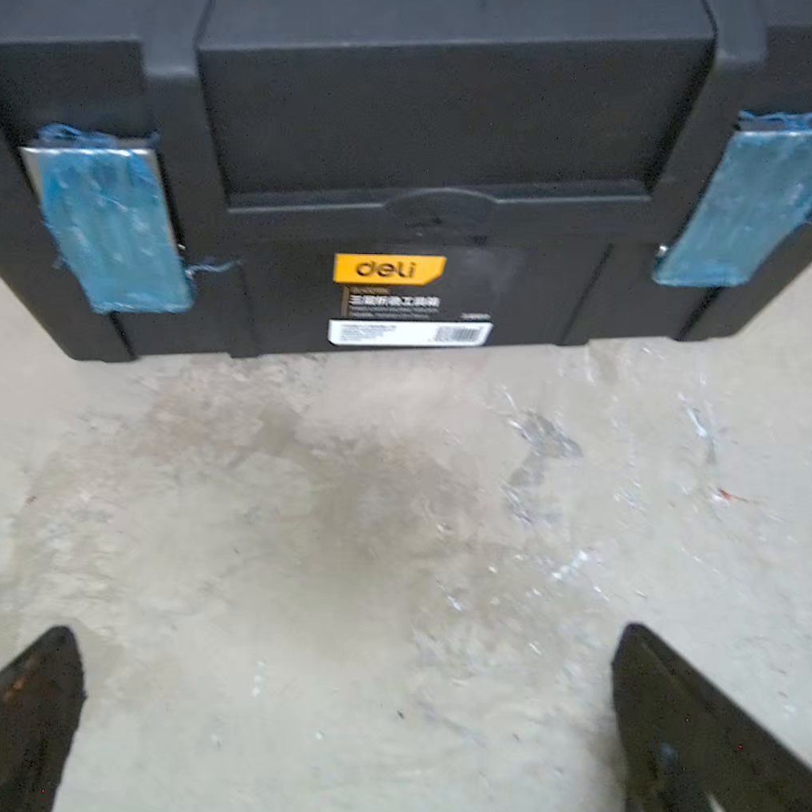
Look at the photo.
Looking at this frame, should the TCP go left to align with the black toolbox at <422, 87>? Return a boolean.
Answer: False
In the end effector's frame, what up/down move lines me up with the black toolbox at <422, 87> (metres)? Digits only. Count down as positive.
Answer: -0.080
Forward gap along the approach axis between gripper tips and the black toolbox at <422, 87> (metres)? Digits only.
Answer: 0.136
